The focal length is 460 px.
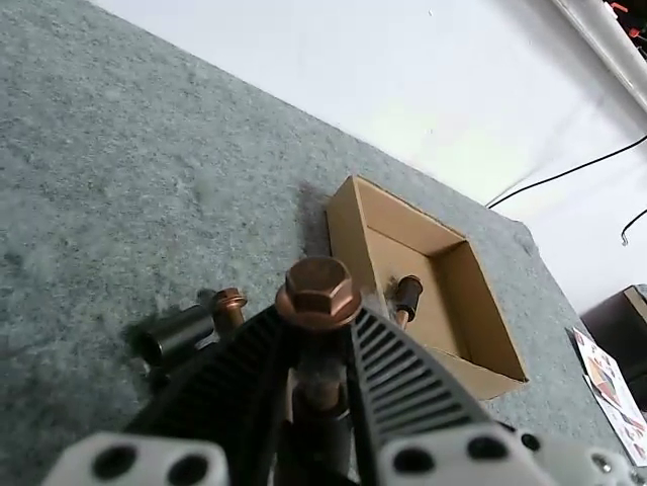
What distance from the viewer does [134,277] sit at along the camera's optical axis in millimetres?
236

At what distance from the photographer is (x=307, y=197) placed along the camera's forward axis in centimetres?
38.2

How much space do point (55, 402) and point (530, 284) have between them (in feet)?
1.77

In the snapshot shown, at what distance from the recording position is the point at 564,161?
2.301 feet

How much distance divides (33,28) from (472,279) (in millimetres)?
391

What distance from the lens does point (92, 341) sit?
0.20 metres

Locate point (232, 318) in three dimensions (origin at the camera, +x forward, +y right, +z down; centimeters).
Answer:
(24.8, -4.9, 4.1)

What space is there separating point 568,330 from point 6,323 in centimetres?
57.3

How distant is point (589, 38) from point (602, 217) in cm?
44.5

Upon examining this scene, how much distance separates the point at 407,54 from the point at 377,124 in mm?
90

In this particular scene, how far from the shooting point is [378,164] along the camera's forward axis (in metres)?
0.51

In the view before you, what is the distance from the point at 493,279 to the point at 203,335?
38.1cm

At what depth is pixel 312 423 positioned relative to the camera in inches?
5.05

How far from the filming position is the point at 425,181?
22.52 inches

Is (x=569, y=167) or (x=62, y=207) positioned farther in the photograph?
(x=569, y=167)

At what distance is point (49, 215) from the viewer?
0.23 meters

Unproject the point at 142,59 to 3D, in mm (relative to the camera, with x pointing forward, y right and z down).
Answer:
(358, -142, -144)

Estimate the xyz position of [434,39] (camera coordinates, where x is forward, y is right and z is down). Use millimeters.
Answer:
(477, 116, -212)

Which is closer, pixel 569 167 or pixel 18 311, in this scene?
pixel 18 311

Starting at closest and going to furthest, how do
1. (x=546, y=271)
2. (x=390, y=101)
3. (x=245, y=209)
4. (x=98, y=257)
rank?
1. (x=98, y=257)
2. (x=245, y=209)
3. (x=390, y=101)
4. (x=546, y=271)

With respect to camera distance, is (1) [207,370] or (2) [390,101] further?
(2) [390,101]

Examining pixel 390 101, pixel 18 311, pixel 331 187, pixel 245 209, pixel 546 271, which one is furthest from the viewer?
pixel 546 271

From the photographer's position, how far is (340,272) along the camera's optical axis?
10.7 centimetres
